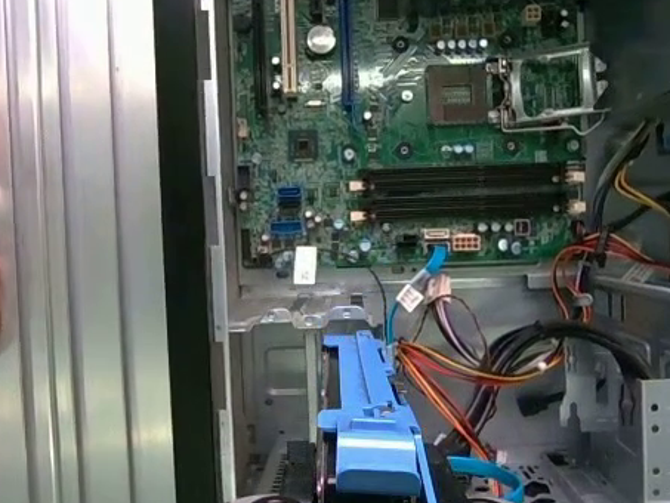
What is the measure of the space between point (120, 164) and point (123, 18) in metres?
0.111

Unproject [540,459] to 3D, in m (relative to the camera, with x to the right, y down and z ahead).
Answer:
(0.151, 0.152, 0.429)

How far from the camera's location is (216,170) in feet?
0.878

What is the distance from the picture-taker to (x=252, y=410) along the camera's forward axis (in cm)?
43.9

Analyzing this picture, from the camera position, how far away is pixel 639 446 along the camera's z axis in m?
0.274

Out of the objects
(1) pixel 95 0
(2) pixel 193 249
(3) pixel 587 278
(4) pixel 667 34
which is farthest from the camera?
(1) pixel 95 0

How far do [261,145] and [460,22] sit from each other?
0.541 ft

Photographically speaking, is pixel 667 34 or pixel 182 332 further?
pixel 667 34

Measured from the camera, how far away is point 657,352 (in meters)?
0.320

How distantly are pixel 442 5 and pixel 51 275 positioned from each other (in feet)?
1.158

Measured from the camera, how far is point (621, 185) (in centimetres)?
38.2

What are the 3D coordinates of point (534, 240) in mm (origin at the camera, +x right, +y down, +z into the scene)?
(141, -8, 413)

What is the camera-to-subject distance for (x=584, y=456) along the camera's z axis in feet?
1.403

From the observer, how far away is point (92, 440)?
1.471 feet

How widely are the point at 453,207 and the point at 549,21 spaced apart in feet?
0.482

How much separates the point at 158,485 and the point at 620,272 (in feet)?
1.202

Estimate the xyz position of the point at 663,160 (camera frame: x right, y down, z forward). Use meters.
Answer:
(0.236, -0.065, 0.417)

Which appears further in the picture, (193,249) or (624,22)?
(624,22)

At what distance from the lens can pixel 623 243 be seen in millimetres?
376

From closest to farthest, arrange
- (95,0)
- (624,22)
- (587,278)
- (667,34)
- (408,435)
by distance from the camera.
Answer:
1. (408,435)
2. (667,34)
3. (624,22)
4. (587,278)
5. (95,0)

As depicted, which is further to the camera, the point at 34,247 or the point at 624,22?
the point at 34,247

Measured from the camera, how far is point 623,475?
0.365 m

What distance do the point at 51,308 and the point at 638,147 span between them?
0.442 metres
